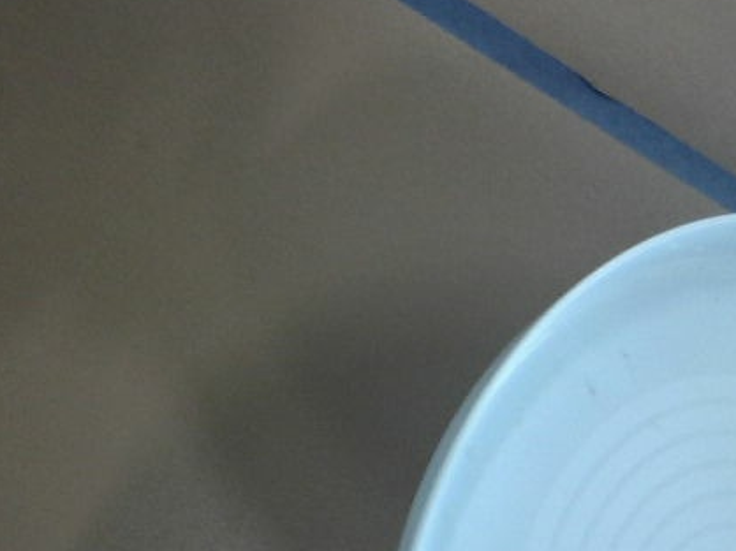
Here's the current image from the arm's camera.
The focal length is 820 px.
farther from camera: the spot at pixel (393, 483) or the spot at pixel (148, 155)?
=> The spot at pixel (393, 483)
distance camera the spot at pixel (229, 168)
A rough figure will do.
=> 8 inches
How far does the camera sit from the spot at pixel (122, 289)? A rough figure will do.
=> 8 inches
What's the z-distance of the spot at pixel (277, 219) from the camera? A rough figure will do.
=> 8 inches
